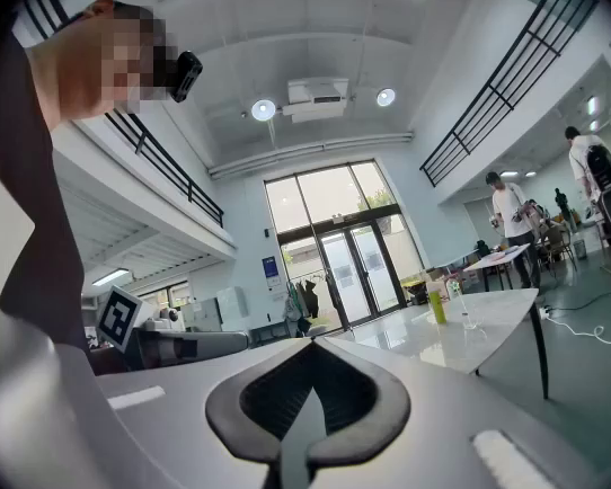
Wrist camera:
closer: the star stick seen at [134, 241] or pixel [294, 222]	Not in frame
farther item, the bottle seen at [437, 305] vs pixel [384, 130]	Pixel [384, 130]
straight-line distance pixel [414, 204] to pixel [285, 274]	3.82m
more remote of pixel [321, 192] and pixel [198, 169]	Pixel [321, 192]
